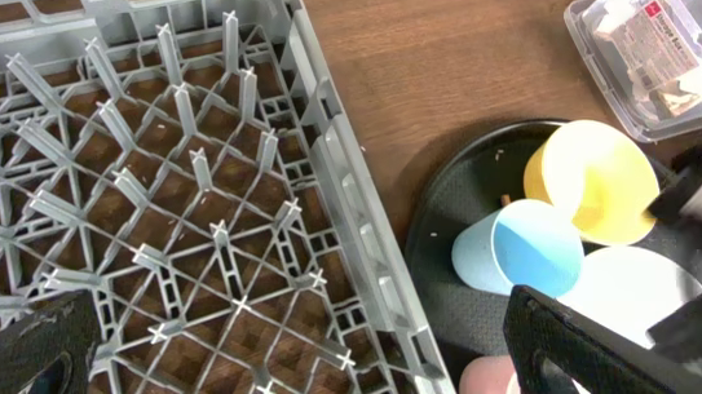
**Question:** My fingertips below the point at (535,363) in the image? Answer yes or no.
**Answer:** no

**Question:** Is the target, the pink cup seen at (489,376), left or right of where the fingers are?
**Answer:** right

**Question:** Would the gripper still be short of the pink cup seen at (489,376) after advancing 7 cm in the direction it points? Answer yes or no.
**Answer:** yes

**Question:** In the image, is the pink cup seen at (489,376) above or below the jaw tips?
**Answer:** below

